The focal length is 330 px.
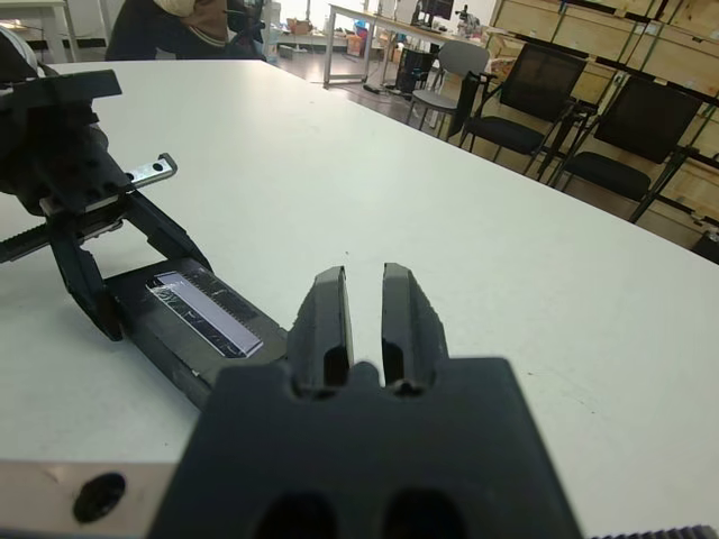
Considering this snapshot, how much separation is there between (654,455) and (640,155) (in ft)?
10.137

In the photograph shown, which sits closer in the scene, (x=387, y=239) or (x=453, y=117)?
(x=387, y=239)

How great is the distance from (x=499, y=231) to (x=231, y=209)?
312 mm

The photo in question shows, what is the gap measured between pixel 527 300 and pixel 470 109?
2908 millimetres

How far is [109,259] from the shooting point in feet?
0.840

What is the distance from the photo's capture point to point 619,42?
2750 millimetres

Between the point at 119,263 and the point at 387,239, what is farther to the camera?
the point at 387,239

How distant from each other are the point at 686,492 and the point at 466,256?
24.7 centimetres

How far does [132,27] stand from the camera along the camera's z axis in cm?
219.8

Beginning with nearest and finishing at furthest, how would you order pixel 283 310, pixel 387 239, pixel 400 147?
pixel 283 310 < pixel 387 239 < pixel 400 147

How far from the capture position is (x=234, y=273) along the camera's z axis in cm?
27.1

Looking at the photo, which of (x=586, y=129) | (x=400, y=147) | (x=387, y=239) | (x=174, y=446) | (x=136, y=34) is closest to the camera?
(x=174, y=446)

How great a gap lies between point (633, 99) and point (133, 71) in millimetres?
3156

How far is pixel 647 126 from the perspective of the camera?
7.868 ft

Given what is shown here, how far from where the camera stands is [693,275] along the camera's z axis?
441 mm

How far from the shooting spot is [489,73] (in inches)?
118.07

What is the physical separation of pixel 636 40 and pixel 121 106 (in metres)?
3.671

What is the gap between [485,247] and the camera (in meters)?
0.382

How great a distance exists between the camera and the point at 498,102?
9.754 ft

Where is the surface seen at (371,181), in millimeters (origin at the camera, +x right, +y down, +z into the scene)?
(0, -145, 453)

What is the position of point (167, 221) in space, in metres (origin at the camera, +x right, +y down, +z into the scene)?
(-0.144, -0.047, 0.236)

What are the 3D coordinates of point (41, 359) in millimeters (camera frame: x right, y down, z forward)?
(-190, 42, 188)

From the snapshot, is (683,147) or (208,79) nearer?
(208,79)
